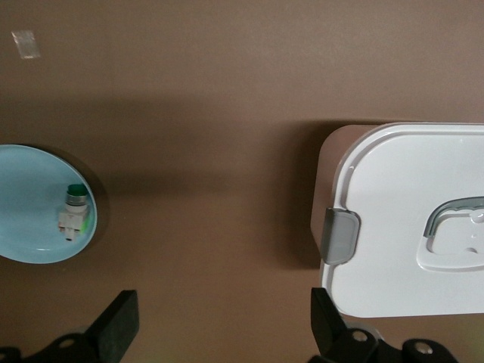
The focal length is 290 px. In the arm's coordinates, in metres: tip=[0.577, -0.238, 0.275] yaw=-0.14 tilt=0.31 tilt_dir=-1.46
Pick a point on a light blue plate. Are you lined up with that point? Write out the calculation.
Light blue plate: at (35, 178)
Going straight down, the gripper lands at: (221, 155)
Offset right in the picture ≈ -0.265 m
Offset up in the picture ≈ -0.022 m
Picture right, in the arm's axes = (cos(yaw), sin(yaw)) = (cos(-0.14), sin(-0.14)) = (0.990, -0.140)
Picture up, in the arm's axes = (-sin(yaw), cos(yaw)) = (0.140, 0.990)
Move = offset right × picture right + offset up × picture up = -0.265 × (0.990, -0.140) + (-0.022) × (0.140, 0.990) = (-0.265, 0.015) m
New position = tip + move = (0.577, -0.238) + (-0.265, 0.015) = (0.312, -0.223) m
Length of the move = √((-0.265)² + 0.015²) = 0.265 m
Lined up (within 0.02 m)? 0.265 ≥ 0.02, so no
